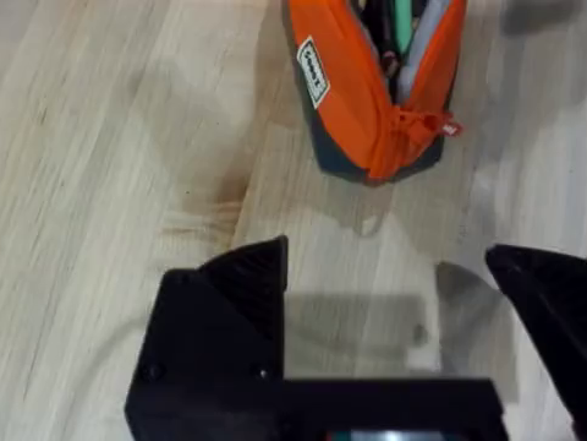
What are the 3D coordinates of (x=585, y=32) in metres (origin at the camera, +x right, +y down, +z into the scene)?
(0.208, -0.134, 0.321)

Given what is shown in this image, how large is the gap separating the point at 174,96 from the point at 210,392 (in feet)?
0.778

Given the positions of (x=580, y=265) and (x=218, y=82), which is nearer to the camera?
(x=580, y=265)

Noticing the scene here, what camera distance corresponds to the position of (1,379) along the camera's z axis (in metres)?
0.259

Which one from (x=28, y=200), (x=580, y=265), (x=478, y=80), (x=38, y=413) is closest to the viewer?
(x=580, y=265)

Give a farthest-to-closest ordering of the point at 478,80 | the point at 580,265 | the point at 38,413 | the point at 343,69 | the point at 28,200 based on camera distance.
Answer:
the point at 478,80, the point at 28,200, the point at 38,413, the point at 343,69, the point at 580,265

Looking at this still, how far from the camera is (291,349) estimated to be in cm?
26.5

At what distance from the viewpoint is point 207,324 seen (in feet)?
0.464

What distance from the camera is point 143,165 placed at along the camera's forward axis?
0.293 m

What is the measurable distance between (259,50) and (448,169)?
0.503 feet

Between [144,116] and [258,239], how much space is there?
0.378 ft

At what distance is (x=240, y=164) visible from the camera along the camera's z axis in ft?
0.963

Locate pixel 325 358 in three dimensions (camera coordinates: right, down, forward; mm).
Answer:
(19, 82, 264)

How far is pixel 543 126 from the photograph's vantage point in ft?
0.993

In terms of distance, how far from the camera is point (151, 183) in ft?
0.951

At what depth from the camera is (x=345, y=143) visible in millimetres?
259

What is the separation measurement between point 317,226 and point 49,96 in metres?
0.204

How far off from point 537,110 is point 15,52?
365 millimetres

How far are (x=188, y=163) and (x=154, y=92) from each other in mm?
58

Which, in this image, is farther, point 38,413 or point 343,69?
point 38,413

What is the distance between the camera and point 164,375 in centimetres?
12.7

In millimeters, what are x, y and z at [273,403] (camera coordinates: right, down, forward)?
(-5, 44, 107)
